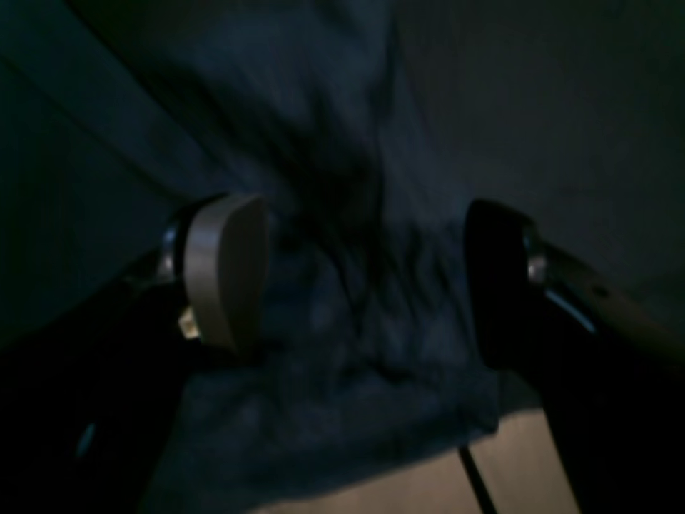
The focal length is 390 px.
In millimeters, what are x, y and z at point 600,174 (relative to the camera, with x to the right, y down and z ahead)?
(118, -38, 173)

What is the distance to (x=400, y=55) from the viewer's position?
0.157m

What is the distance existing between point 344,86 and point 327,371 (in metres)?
0.132

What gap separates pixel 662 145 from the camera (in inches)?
6.68

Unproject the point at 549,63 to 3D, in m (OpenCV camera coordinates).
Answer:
(0.087, -0.081, 0.159)

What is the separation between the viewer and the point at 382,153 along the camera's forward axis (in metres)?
0.168

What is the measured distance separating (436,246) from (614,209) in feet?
0.282

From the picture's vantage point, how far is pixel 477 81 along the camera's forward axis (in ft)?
0.527

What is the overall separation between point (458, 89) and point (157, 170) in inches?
5.18

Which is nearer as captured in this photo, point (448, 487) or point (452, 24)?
point (452, 24)

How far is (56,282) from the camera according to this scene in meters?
0.182

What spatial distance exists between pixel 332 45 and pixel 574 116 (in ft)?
0.352

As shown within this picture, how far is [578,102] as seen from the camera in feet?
0.537

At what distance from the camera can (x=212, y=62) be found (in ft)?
0.521

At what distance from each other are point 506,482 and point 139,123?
0.849ft

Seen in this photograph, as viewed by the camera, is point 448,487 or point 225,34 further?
point 448,487

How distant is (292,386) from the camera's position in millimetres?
197

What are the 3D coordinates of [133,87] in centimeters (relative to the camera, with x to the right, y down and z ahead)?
(-8.4, -6.8, 16.1)

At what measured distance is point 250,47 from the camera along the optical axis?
157mm

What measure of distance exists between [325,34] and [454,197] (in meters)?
0.086
